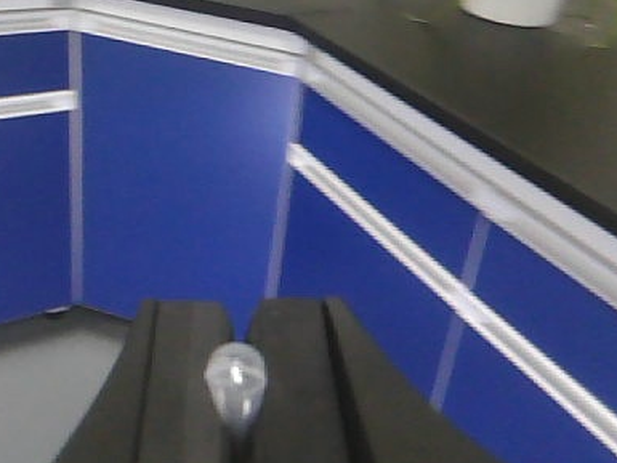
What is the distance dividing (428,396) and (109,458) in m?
1.03

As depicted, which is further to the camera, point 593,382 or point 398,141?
point 398,141

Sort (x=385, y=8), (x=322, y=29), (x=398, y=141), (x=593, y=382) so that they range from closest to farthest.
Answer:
(x=593, y=382) < (x=398, y=141) < (x=322, y=29) < (x=385, y=8)

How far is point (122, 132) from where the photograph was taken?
129.0cm

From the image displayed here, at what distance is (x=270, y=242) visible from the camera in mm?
1321

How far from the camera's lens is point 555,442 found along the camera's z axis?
2.988 ft

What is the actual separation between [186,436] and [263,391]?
13 millimetres

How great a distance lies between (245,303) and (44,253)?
0.38 meters

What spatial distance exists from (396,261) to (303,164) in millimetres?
235

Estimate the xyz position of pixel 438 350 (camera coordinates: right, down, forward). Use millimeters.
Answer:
(162, 147, 1041)

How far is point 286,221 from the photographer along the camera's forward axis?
1293 mm

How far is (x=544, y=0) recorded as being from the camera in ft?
3.84

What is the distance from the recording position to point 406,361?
3.579 feet

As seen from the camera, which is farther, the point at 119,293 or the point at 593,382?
the point at 119,293

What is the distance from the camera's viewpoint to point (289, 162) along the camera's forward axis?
4.057ft

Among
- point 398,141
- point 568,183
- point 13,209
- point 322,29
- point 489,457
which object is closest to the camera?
point 489,457

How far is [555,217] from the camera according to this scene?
81.3 centimetres

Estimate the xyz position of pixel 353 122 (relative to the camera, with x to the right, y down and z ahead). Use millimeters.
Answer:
(62, -150, 1087)

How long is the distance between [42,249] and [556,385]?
2.975 feet

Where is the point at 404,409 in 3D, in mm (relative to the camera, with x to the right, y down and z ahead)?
(10, 19, 90)

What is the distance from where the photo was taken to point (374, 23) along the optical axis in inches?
44.33

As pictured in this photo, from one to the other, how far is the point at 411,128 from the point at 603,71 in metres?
0.29
